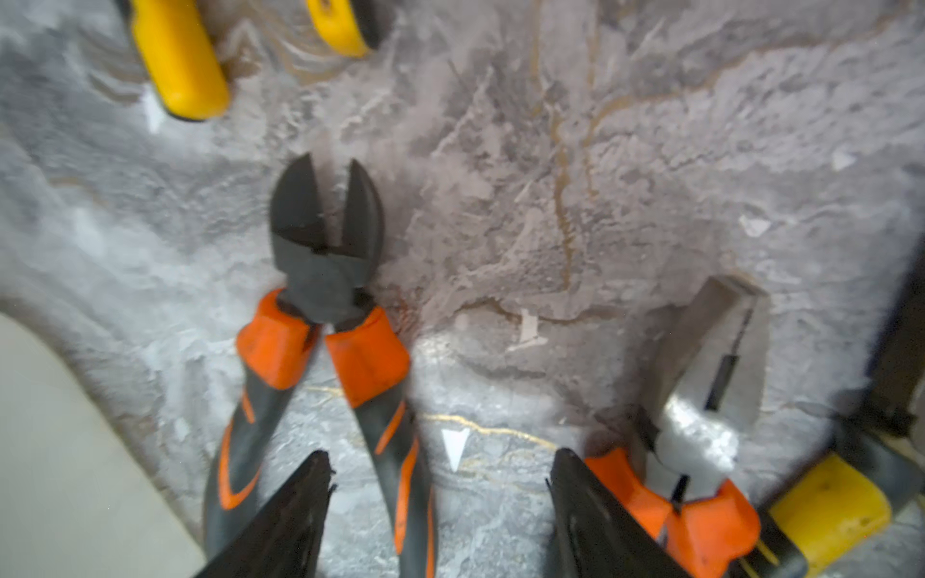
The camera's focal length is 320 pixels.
For the fingertips to meet the orange-and-black cutter pliers near (329, 273), what sideways, vertical and forward/back shift is required?
Options: 3.0 cm right / 5.3 cm up / 1.2 cm forward | 3.0 cm left / 5.3 cm up / 1.2 cm forward | 3.0 cm right / 5.3 cm down / 1.2 cm forward | 3.0 cm left / 5.3 cm down / 1.2 cm forward
-> 3.0 cm left / 5.3 cm up / 1.2 cm forward
